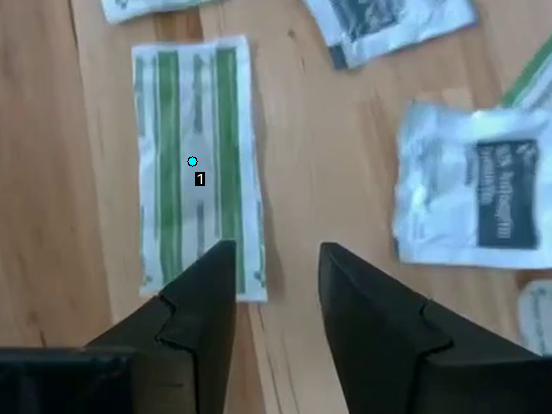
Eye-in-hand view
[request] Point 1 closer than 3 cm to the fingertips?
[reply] no
